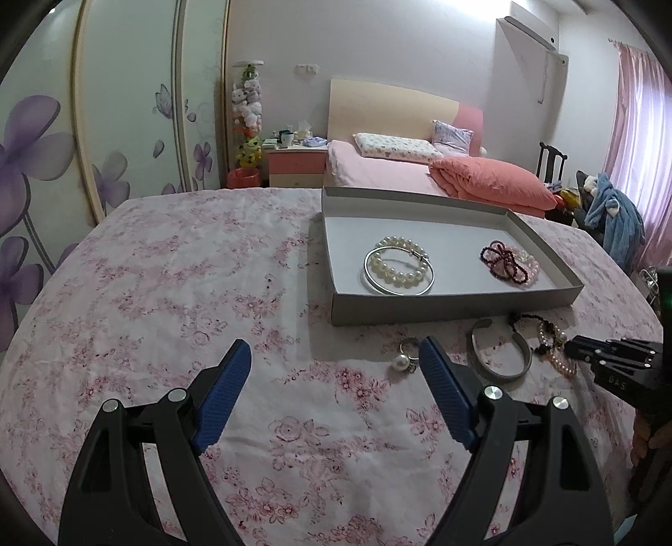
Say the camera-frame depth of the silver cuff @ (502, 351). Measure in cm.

It's roughly 18.9 cm from the lens.

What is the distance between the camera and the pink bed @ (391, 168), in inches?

61.8 in from the camera.

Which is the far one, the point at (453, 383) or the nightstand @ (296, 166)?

My answer is the nightstand @ (296, 166).

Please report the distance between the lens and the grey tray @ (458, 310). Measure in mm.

203 mm or so.

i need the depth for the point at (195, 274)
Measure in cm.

It's 23.5 cm away.

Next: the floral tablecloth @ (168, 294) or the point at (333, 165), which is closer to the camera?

Going with the floral tablecloth @ (168, 294).

